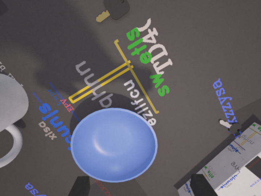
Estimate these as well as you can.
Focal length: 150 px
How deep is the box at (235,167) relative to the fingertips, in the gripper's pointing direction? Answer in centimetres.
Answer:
8.4 cm
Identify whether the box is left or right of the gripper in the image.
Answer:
right
